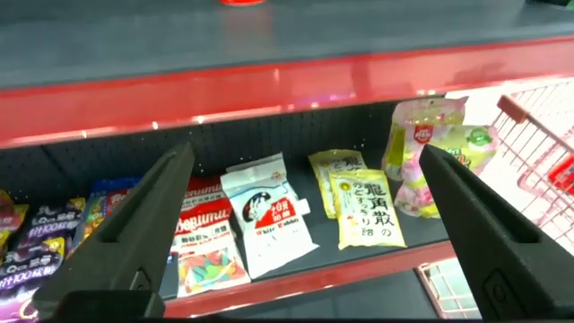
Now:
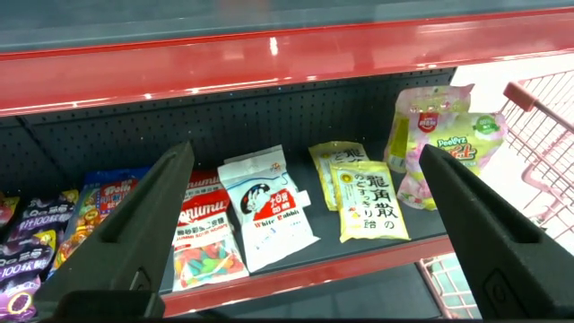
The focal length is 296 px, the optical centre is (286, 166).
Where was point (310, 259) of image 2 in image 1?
[310, 266]
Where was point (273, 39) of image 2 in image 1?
[276, 71]
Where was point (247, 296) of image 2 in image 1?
[250, 301]
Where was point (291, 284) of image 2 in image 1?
[293, 290]
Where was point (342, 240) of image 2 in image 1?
[340, 248]
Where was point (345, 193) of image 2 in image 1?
[344, 201]
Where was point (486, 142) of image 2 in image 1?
[479, 153]
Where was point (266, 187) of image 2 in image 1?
[267, 196]
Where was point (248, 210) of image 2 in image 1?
[250, 218]
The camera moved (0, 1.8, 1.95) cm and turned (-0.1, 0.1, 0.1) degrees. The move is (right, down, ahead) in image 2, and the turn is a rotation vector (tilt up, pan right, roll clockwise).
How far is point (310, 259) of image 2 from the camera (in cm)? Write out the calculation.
Same point in image 1: (310, 266)
Lens distortion: small
With the camera's turn undone = (310, 266) rotated by (0.1, -0.1, -0.1) degrees = (310, 265)
Disparity in y = 265 − 259 = 6 px, too small to triangulate
Estimated depth ≈ 53.4 cm
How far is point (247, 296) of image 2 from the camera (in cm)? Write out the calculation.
Same point in image 1: (250, 301)
Lens distortion: small
With the camera's turn undone = (250, 301) rotated by (0.1, -0.1, -0.1) degrees = (250, 300)
Disparity in y = 300 − 296 = 4 px, too small to triangulate
Estimated depth ≈ 52.1 cm
